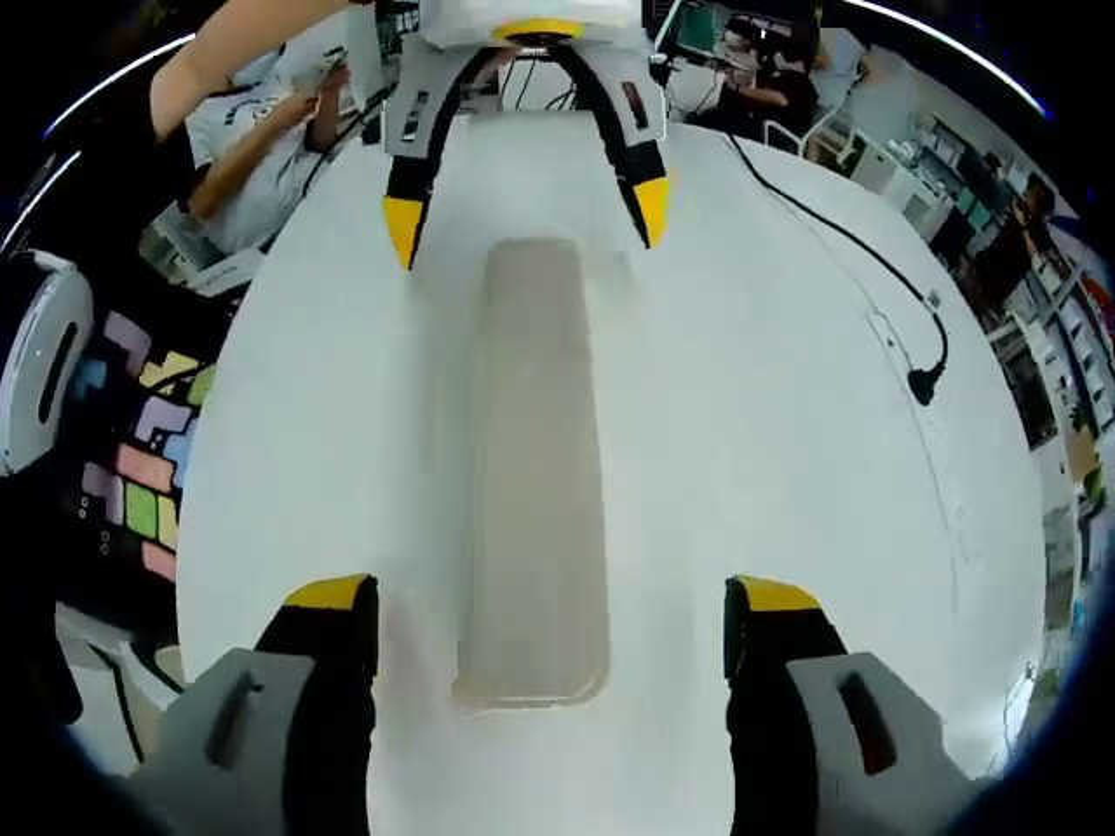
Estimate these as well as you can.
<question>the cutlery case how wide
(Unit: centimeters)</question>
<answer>Probably around 5.9 centimetres.</answer>
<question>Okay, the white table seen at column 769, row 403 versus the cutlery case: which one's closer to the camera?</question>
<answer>I'd say the cutlery case.</answer>
